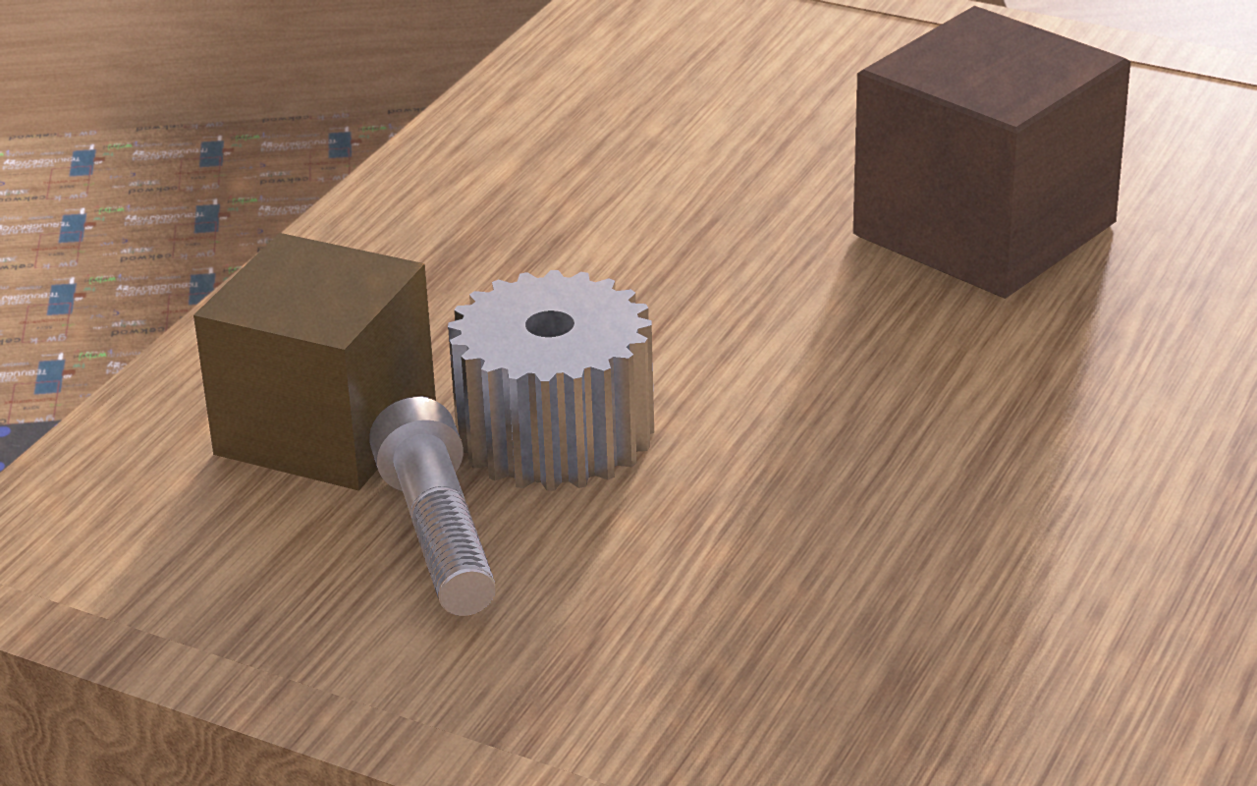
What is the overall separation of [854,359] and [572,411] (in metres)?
0.067

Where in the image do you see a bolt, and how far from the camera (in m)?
[434,498], 0.444 m

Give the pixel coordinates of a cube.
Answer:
(312, 356)

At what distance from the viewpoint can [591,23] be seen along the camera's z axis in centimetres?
61.8

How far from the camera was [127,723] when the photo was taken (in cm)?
42.6

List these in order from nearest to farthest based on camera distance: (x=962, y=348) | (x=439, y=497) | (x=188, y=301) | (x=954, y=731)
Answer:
(x=954, y=731) < (x=439, y=497) < (x=962, y=348) < (x=188, y=301)

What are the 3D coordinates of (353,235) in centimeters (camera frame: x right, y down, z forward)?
(-5.7, -3.3, 54.0)

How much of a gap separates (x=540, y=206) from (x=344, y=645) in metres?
0.145

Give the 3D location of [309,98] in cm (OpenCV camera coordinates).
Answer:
(-40.0, -36.9, 327.7)

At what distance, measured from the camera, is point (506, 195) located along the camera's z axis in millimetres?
552

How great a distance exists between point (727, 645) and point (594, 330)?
0.068 meters

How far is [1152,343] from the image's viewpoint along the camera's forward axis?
0.499 metres

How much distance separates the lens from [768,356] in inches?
19.65

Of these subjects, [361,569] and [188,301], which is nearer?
[361,569]

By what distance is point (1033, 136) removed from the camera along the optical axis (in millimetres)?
497

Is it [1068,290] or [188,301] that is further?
[188,301]

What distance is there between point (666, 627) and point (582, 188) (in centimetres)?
14.7

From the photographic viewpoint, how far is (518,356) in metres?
0.459

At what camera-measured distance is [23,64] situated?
10.538ft
